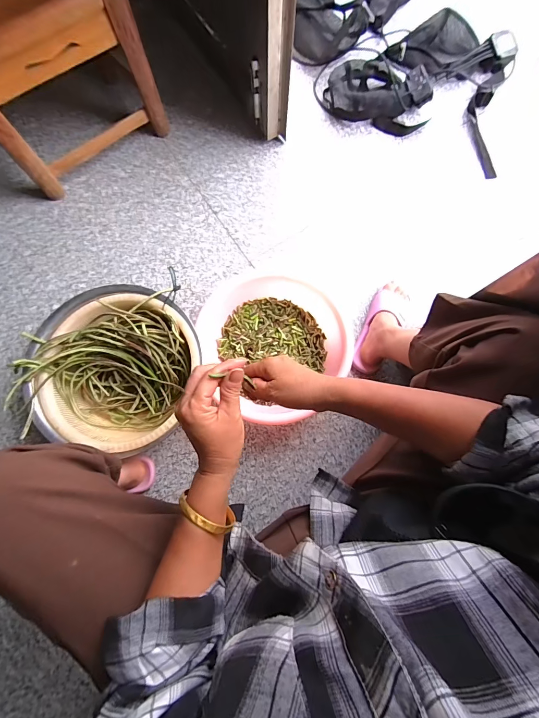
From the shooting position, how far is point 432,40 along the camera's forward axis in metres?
0.962

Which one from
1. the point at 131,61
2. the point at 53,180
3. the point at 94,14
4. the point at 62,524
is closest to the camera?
the point at 62,524

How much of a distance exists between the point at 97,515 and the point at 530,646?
35.2 centimetres

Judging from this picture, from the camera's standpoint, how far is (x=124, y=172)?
863mm

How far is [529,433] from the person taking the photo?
0.279 m

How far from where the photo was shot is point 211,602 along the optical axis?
0.292m

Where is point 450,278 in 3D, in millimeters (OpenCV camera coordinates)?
(420, -187, 750)

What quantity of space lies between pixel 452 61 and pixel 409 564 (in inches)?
51.69

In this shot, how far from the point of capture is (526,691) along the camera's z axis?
167 millimetres

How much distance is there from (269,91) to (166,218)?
14.89 inches

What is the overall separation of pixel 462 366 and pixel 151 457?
0.614m

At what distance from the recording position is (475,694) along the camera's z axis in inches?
6.78

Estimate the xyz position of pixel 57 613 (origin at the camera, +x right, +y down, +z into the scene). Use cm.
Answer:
(-18.9, 22.6, 28.6)

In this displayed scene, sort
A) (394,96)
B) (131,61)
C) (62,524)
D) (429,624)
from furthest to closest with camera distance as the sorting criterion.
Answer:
(394,96) → (131,61) → (62,524) → (429,624)

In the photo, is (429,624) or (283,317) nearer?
(429,624)

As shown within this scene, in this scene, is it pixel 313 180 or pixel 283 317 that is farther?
pixel 313 180

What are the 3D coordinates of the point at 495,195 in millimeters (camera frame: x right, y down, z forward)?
(619, -449, 883)

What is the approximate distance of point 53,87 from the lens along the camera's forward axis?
3.145 ft

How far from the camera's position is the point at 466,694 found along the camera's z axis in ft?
0.566

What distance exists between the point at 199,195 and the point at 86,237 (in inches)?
12.07

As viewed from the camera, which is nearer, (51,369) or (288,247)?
(51,369)

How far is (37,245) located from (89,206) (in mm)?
163

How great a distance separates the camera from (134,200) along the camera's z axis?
0.845m
